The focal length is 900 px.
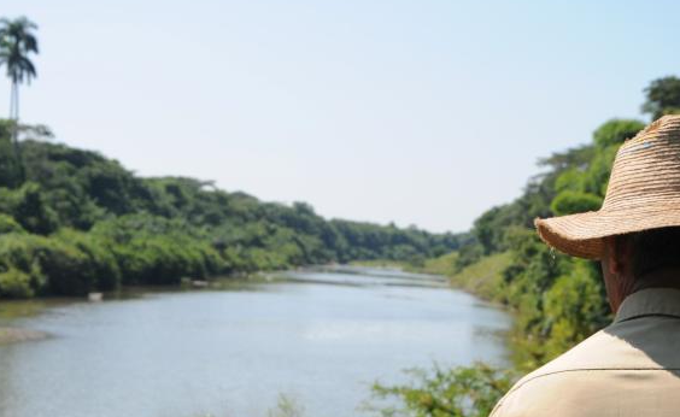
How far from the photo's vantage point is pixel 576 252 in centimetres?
178

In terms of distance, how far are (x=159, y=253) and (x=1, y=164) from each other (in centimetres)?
1040

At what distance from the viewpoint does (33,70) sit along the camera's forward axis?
5739 cm

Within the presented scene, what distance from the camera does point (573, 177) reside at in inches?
1216

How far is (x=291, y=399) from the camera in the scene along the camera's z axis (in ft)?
54.1

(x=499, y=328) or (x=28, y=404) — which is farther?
(x=499, y=328)

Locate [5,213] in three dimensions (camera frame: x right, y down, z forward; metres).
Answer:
(-17.35, 0.30, 47.67)

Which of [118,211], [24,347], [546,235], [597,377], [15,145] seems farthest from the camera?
[118,211]

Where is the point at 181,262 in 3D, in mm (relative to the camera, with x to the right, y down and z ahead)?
(-9995, 3400, 57453)

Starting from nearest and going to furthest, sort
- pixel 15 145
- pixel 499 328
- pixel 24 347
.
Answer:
pixel 24 347, pixel 499 328, pixel 15 145

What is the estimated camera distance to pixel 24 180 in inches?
2244

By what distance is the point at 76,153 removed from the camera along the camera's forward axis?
75580 mm

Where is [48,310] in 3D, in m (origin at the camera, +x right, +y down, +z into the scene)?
(-10.64, 3.74, 33.40)

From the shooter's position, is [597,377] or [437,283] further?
[437,283]

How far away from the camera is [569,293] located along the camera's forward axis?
22.0 meters

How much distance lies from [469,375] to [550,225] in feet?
25.3

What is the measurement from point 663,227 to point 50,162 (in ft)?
223

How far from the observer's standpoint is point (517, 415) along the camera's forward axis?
4.60ft

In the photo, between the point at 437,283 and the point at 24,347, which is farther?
the point at 437,283

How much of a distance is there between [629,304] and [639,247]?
0.12 m

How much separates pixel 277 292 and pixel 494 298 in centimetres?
1306

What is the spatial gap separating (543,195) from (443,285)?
2069 centimetres

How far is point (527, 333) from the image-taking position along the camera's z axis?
3063 centimetres
